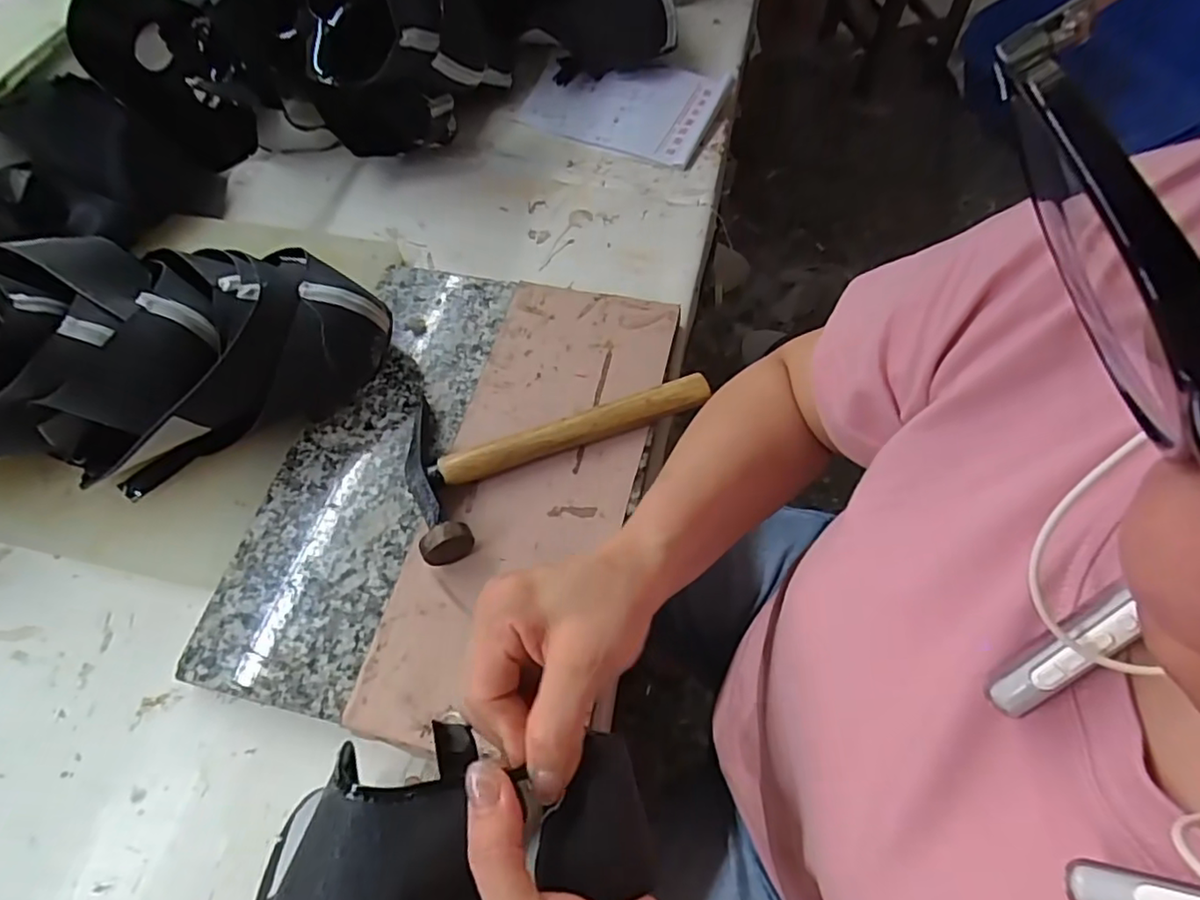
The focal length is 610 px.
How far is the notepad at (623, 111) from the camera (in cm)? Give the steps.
Opposite edges: (524, 100), (712, 123)
Physical size ≈ 21.9 cm
Apparent size = √((712 - 524)² + (123 - 100)²) = 189 px
Depth = focal length × physical size / apparent size = 610 × 21.9 / 189 = 70.7 cm
